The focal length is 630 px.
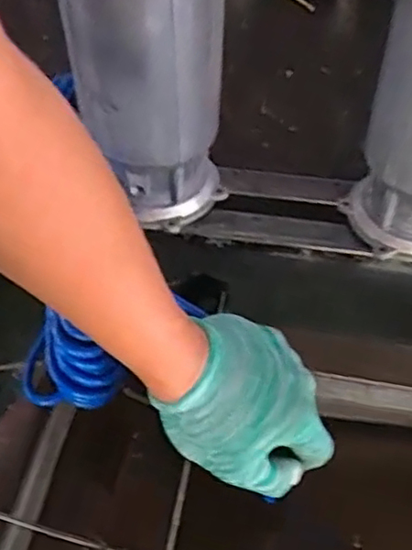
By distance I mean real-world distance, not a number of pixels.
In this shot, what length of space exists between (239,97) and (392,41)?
283 millimetres

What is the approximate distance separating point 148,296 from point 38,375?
0.181 meters

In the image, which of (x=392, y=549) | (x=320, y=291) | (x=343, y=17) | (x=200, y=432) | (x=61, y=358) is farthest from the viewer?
(x=343, y=17)

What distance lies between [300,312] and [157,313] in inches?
12.90

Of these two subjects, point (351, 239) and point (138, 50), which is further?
point (351, 239)

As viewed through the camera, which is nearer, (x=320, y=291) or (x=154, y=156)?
(x=154, y=156)

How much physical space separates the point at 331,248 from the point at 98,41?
26.8 centimetres

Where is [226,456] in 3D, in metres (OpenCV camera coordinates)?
(0.013, 0.114, 0.385)

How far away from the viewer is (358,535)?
0.536 m

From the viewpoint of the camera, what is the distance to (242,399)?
388mm

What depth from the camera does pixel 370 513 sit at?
541mm

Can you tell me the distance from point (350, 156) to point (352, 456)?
0.334m

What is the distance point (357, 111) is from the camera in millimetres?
760

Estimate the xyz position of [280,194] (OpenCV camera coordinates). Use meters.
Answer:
(0.076, -0.079, 0.646)

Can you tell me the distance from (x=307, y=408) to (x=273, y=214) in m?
0.270

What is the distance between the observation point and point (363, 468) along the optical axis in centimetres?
54.4

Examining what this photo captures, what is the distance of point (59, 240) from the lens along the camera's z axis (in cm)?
28.0

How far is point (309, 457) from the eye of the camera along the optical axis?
1.379 feet

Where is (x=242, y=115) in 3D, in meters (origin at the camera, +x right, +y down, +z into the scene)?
(0.041, -0.176, 0.726)

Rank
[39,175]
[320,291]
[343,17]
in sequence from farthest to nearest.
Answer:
[343,17]
[320,291]
[39,175]

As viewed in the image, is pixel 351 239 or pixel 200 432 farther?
pixel 351 239

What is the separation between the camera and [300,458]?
42.2 cm

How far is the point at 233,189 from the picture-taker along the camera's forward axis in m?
0.651
